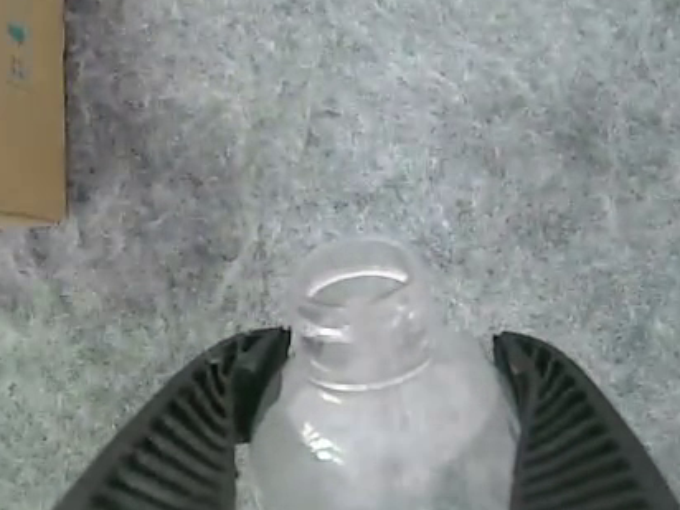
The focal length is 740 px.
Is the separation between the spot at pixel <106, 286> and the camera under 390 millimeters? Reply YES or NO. YES
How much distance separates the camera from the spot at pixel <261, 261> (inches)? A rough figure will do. 9 inches
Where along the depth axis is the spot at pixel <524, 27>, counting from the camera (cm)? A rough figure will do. 21 centimeters
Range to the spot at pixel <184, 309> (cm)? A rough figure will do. 23 centimeters
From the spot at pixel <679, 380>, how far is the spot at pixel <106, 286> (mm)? 167 millimeters
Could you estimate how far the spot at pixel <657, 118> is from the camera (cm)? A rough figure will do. 21 centimeters
